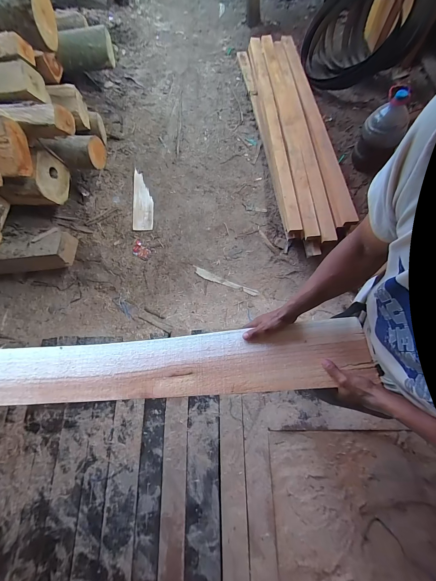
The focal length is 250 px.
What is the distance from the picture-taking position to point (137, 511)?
1.23m

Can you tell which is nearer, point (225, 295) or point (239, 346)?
point (239, 346)

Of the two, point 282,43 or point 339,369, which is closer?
point 339,369

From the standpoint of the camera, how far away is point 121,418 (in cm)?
139.0

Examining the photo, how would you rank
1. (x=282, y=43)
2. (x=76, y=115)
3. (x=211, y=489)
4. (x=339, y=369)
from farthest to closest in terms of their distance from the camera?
(x=282, y=43)
(x=76, y=115)
(x=211, y=489)
(x=339, y=369)

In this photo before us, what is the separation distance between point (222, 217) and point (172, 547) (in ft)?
5.93

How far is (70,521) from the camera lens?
4.072 ft

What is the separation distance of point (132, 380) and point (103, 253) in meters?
1.30

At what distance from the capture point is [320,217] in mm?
1519

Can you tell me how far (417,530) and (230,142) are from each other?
96.80 inches

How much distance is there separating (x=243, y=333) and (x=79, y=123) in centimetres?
163.7

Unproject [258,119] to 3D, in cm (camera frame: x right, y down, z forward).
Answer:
(30.3, -129.2, 189.1)

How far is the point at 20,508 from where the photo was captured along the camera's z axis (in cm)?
126.9

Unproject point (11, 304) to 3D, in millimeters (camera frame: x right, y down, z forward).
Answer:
(-1395, 97, 1696)

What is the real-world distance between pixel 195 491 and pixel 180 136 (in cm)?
227.4

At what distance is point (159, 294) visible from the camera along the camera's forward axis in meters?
1.65

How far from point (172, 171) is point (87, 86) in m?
1.02

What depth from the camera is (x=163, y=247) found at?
1.71 m

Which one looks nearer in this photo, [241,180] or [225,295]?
[225,295]

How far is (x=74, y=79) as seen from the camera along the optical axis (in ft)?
6.34

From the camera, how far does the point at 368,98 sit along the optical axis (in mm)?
1800

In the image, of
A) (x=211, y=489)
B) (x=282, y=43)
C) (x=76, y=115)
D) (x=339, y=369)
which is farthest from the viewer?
(x=282, y=43)

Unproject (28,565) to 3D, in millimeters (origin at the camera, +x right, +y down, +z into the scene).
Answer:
(-895, 1302, 1186)
